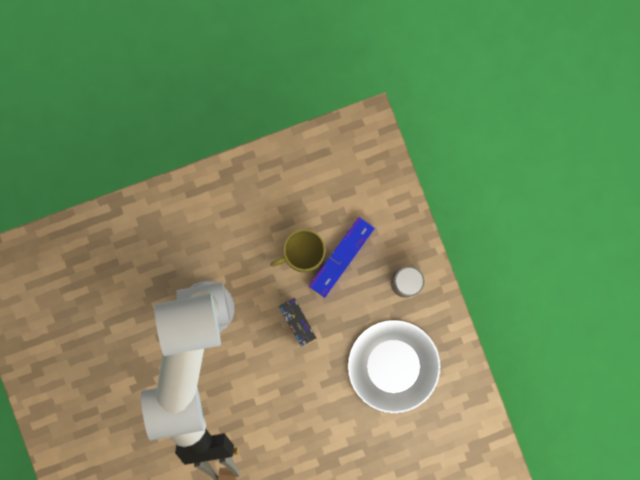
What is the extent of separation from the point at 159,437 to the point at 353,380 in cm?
66.3

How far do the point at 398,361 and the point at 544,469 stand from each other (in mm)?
1108

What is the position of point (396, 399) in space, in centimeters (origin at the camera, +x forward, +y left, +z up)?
(311.7, -17.1, -35.7)

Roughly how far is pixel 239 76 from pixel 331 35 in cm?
29.8

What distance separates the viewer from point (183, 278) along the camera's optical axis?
10.287ft

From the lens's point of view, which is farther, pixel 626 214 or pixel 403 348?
pixel 626 214

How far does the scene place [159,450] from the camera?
10.202 feet

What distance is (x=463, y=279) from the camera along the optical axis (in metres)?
4.080

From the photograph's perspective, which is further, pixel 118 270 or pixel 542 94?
pixel 542 94

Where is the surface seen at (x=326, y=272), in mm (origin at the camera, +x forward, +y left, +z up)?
(3105, -14, -72)

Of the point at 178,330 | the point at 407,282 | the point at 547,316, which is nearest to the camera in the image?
the point at 178,330

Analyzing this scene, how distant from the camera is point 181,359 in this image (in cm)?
244.7

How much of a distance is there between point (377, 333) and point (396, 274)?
16.9 centimetres

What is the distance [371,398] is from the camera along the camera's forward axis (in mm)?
3108

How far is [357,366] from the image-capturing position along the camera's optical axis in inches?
122.66

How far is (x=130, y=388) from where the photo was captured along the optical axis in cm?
311.7

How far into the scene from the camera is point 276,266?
3141 millimetres
